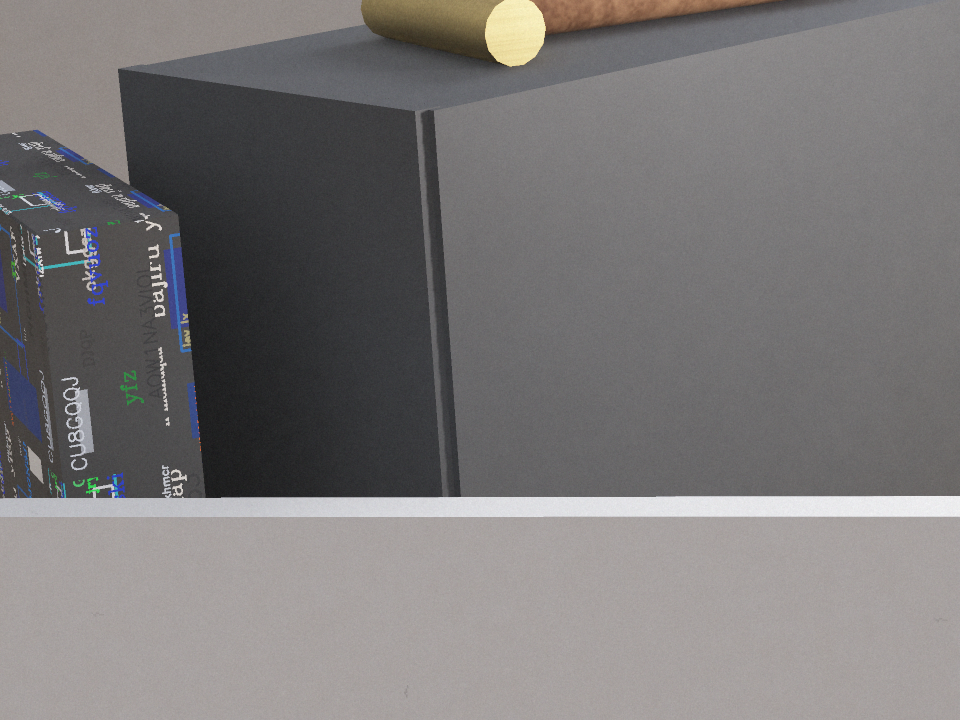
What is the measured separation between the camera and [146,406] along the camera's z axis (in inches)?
37.80

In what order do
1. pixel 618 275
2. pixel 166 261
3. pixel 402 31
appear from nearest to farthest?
pixel 166 261
pixel 618 275
pixel 402 31

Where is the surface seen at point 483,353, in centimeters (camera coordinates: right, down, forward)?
(0.1, -0.2, 97.6)

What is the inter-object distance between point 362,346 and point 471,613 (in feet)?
0.50

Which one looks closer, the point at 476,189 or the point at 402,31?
the point at 476,189

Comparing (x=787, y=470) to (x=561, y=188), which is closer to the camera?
(x=561, y=188)

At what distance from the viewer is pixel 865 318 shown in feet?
3.67

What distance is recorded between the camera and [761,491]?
3.581 ft

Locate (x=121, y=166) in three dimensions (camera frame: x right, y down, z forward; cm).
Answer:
(-61.1, -33.0, 450.0)

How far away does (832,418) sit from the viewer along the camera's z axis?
1114 millimetres

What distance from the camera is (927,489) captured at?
116.4cm

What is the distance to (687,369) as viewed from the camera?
3.446 ft

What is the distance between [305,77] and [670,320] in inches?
6.76

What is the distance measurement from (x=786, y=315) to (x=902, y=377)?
84 millimetres

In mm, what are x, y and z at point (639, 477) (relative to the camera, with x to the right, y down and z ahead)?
(63, 46, 1042)

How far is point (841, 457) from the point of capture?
3.680 ft

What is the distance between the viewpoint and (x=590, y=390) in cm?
101.6

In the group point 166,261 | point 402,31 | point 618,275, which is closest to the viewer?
point 166,261

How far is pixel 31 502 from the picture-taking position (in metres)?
0.92

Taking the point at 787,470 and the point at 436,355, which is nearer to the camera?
the point at 436,355

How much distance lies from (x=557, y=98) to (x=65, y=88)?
3529 millimetres

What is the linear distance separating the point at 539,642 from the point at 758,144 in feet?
0.89

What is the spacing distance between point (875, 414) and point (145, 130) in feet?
1.09
